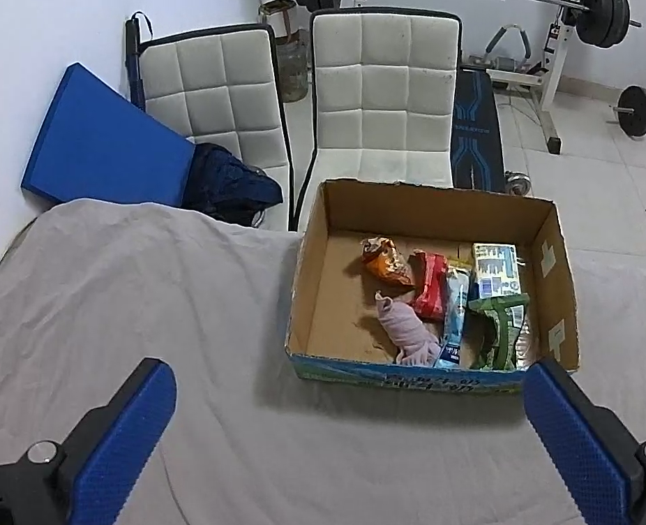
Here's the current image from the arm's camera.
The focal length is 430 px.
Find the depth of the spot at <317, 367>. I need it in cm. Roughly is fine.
Around 39 centimetres.
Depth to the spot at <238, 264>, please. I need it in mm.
Around 528 millimetres.
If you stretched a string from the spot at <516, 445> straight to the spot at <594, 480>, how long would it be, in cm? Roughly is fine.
Around 36 centimetres.
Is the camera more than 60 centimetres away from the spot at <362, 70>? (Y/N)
Y.
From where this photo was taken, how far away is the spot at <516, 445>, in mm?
Around 370 millimetres.
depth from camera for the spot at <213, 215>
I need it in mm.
Around 873 millimetres.
